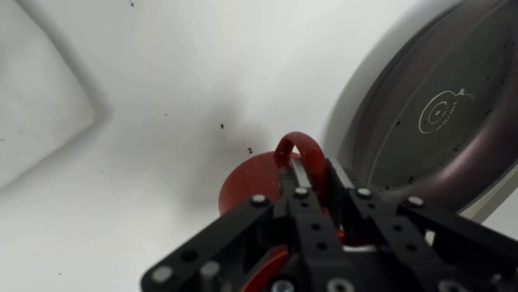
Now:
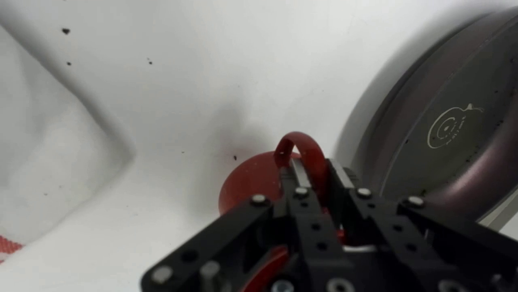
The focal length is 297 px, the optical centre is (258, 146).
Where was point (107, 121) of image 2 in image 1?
[79, 64]
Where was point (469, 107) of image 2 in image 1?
[461, 92]
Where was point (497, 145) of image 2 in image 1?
[485, 135]
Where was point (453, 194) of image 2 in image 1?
[440, 183]
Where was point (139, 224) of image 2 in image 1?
[113, 188]
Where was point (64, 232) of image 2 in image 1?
[26, 189]
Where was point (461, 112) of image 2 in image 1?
[453, 97]
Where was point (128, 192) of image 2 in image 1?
[101, 150]
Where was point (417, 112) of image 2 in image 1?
[413, 81]
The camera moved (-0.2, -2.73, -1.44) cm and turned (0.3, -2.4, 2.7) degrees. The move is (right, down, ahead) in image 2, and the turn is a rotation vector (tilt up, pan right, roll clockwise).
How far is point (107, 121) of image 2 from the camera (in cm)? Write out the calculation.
Match in image 1: (79, 64)
Lens distortion: small
Without the rotation = (79, 64) rotated by (-0.3, 2.4, -2.7) degrees = (92, 76)
Shift in y = 76 − 121 = -45 px
Pixels from centre = 76 − 146 = -70 px
Depth = (focal length × move down − pixels from centre × move ahead) / shift = (297 × (-2.73) − (-70) × (-1.44)) / (-45) = (-810.81 − 100.8) / (-45) = -911.61 / (-45) = 20.3 cm
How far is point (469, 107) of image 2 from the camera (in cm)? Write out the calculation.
Match in image 1: (461, 92)
Lens distortion: small
Without the rotation = (461, 92) rotated by (-0.3, 2.4, -2.7) degrees = (477, 82)
Shift in y = 82 − 107 = -25 px
Pixels from centre = 82 − 146 = -64 px
Depth = (focal length × move down − pixels from centre × move ahead) / shift = (297 × (-2.73) − (-64) × (-1.44)) / (-25) = (-810.81 − 92.16) / (-25) = -902.97 / (-25) = 36.1 cm
